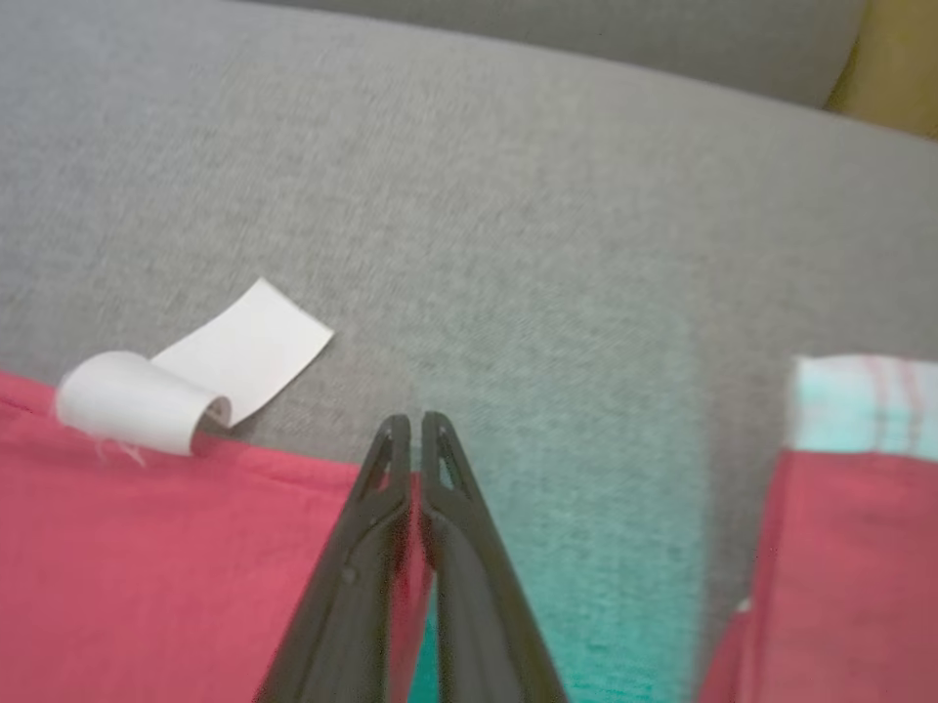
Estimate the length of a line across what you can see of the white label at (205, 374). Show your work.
True span ≈ 5.5 cm
Edges: (84, 431), (319, 322)
Apparent span = sqrt((319 - 84)^2 + (431 - 322)^2) = 259 px
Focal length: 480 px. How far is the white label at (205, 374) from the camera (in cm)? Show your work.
Depth = focal length * true span / apparent span = 480 * 5.5 / 259 = 10.2 cm
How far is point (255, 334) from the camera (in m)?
0.12
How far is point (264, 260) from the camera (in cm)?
12.5
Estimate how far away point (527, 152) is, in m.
0.15
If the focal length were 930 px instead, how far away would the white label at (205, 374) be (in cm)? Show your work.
Depth = focal length * true span / apparent span = 930 * 5.5 / 259 = 19.7 cm
